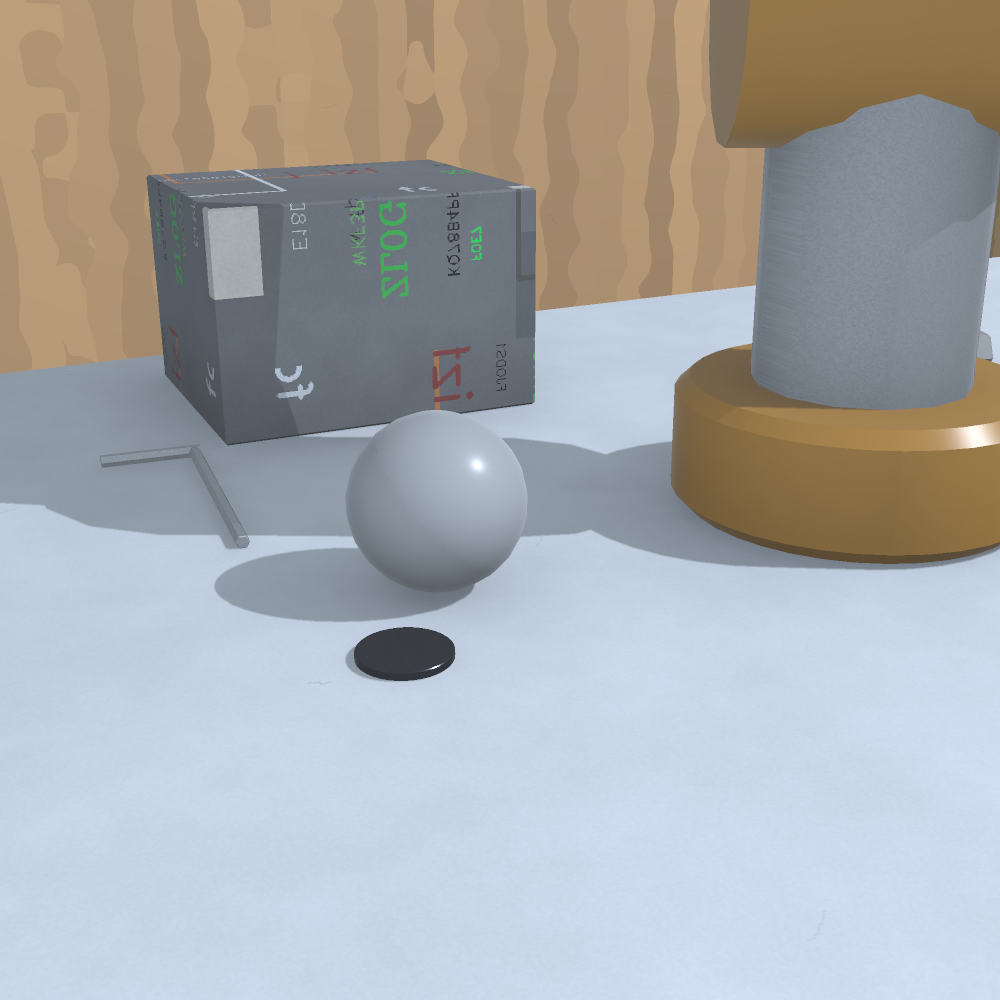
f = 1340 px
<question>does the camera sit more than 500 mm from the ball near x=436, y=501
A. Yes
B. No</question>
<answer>B</answer>
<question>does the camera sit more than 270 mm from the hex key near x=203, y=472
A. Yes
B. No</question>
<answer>A</answer>
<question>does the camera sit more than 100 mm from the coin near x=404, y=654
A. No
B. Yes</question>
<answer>B</answer>
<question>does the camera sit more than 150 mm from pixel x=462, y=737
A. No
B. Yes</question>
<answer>B</answer>
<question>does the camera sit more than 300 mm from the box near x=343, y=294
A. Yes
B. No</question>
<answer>A</answer>
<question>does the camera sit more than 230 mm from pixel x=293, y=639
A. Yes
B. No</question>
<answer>A</answer>
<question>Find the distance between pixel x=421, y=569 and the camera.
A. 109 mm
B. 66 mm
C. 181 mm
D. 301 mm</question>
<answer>D</answer>
